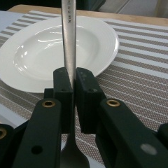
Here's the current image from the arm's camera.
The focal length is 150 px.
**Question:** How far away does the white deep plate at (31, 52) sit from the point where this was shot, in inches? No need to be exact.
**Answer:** Depth: 11 in.

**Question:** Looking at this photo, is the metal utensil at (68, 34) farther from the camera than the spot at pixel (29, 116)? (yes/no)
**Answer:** no

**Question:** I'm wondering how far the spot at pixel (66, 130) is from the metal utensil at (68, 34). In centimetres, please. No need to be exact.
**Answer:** Best guess: 6 cm.

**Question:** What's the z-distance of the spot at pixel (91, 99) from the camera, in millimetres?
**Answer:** Close to 79 mm.

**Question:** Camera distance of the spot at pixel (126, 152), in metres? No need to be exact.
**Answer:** Approximately 0.05 m.

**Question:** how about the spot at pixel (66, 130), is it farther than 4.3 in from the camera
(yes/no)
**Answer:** no

